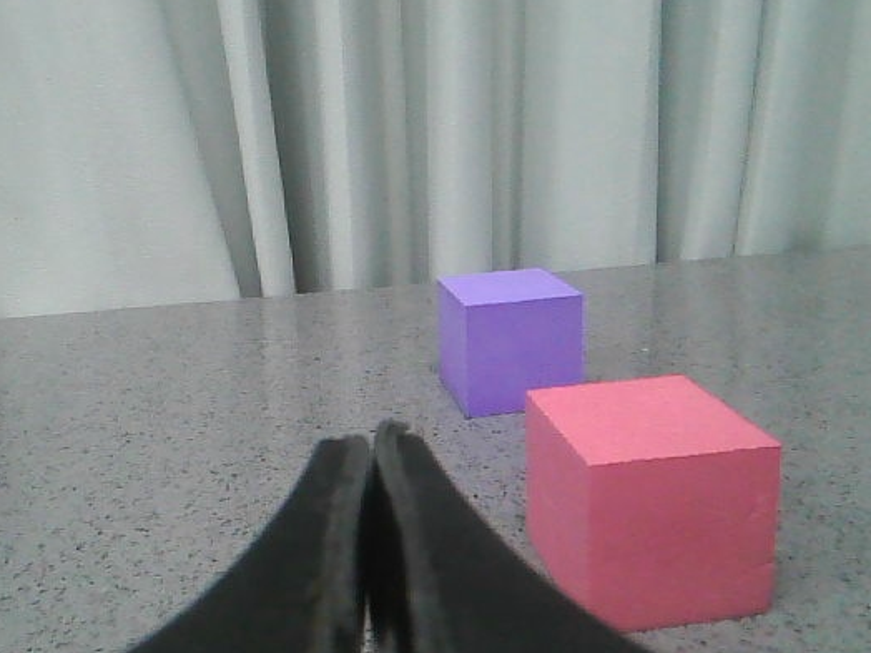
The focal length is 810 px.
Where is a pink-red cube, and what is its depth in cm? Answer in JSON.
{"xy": [652, 479], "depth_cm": 23.9}
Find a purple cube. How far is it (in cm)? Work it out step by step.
Location: (511, 324)
Edge pixels: (441, 345), (582, 339)
Apparent span = √((582 - 441)² + (345 - 339)²) = 141 px
Real span ≈ 7.4 cm
Distance = focal length × real span / apparent span = 810 × 7.4 / 141 = 42.5 cm
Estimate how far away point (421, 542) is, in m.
0.09
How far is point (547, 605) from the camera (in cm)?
7.2
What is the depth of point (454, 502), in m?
0.10
